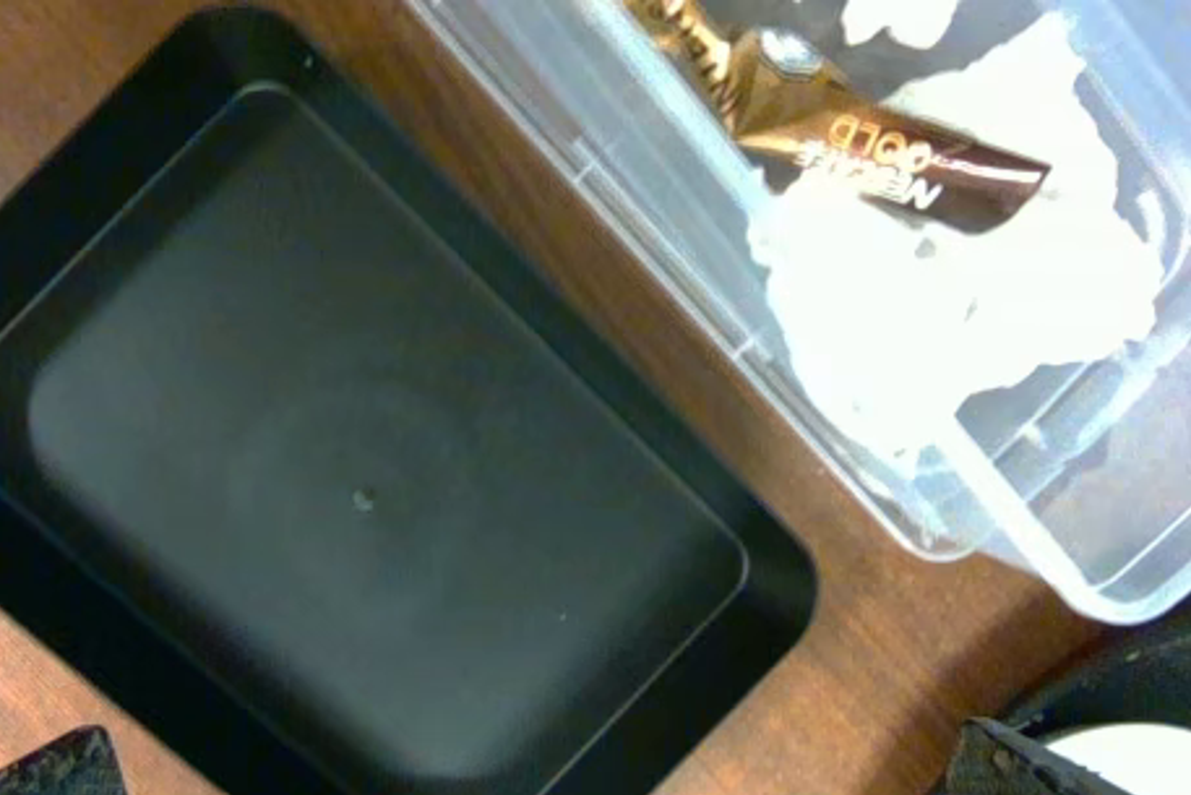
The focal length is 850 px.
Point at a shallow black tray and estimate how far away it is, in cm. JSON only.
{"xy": [235, 413], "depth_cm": 29.1}
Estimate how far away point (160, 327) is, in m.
0.285
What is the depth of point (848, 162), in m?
0.278
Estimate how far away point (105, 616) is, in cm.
28.7
